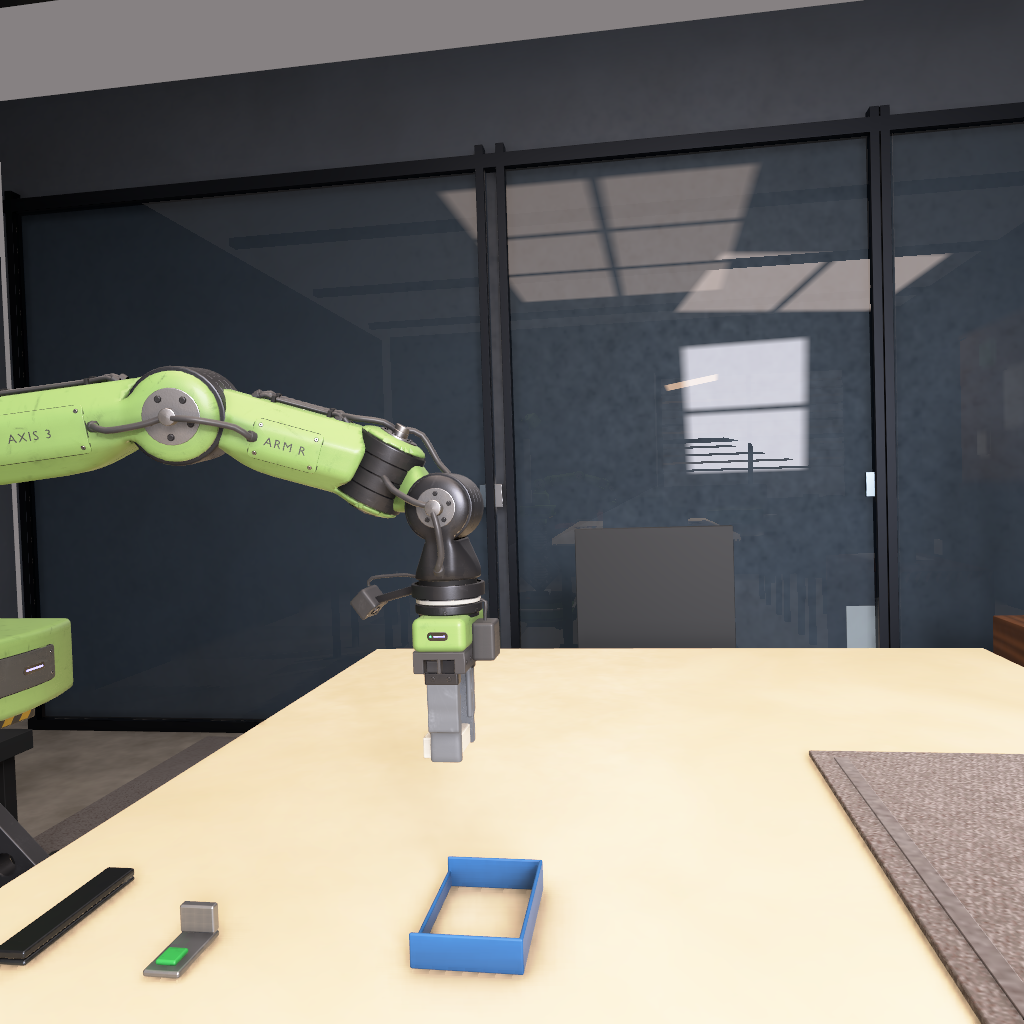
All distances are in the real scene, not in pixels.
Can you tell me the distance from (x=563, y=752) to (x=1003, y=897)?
1.645ft

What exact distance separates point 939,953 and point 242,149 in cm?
398.4

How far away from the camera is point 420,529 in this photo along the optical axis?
2.440 ft

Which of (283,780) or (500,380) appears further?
(500,380)

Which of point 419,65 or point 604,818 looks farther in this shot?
point 419,65

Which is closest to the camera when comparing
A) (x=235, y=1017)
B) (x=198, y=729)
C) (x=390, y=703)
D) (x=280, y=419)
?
(x=235, y=1017)

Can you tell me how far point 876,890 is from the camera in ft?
2.13

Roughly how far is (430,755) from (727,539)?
1.75 m

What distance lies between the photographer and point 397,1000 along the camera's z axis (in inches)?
20.78

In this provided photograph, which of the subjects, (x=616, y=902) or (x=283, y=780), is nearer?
(x=616, y=902)

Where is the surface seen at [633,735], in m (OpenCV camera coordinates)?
(0.161, 0.296, 1.072)

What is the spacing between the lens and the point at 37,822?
8.995ft

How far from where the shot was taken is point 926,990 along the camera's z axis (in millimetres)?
521

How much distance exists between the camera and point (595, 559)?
2410mm

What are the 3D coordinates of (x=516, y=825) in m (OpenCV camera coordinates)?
(0.004, 0.308, 0.797)

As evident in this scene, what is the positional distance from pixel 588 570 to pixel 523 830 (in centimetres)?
165.0

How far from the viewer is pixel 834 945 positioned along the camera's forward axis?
57.4 centimetres

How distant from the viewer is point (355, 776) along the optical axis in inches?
37.38

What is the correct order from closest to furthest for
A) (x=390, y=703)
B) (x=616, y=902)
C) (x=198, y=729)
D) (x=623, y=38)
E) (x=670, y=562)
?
(x=616, y=902)
(x=390, y=703)
(x=670, y=562)
(x=623, y=38)
(x=198, y=729)

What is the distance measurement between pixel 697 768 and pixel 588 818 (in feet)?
0.63

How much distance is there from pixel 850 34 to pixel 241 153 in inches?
104.20

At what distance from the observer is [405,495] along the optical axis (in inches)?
29.04

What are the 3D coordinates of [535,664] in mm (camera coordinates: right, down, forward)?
(44, 287, 1523)
